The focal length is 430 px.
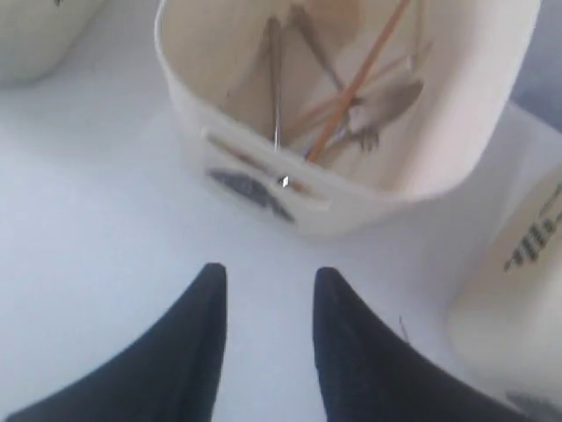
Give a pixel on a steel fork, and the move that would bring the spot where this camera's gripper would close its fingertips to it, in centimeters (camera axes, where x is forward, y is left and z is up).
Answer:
(372, 131), offset (25.5, -8.1, 8.4)

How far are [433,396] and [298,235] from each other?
27.5cm

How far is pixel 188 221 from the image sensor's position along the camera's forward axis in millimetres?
334

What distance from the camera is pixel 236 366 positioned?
302 millimetres

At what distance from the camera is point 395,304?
1.097 feet

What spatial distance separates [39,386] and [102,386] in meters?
0.27

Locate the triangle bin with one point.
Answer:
[421, 166]

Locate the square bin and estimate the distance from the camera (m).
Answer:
(493, 309), 0.292 m

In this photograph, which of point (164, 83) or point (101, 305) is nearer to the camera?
point (101, 305)

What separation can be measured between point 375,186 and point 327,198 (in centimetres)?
15.4

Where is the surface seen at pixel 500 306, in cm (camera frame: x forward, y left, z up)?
(28.4, -14.3, -7.4)

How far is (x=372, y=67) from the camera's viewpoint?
15.56 inches

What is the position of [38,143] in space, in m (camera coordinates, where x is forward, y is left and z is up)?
(0.339, 0.188, 0.038)

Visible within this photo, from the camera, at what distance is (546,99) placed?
1.497 ft

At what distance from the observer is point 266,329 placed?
31.4cm

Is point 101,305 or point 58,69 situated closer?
point 101,305

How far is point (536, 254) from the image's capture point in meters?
0.27

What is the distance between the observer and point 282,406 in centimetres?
29.7

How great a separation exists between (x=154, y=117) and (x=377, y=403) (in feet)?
1.09

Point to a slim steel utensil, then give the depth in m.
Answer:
[275, 87], 0.372 m

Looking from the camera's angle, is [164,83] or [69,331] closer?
[69,331]
